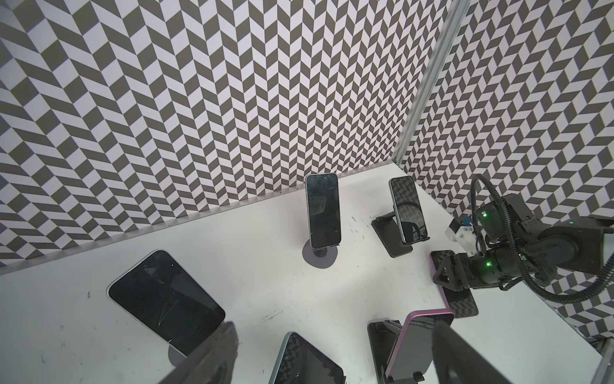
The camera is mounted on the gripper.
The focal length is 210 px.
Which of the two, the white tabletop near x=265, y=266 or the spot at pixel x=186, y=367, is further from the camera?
The white tabletop near x=265, y=266.
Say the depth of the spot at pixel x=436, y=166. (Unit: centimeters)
76.8 cm.
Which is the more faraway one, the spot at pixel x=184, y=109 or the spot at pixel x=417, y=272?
The spot at pixel x=417, y=272.
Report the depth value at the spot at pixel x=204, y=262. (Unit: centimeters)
45.7 cm.
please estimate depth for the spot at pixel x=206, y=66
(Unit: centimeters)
38.1 cm.
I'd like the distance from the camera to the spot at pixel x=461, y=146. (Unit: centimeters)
68.4 cm.
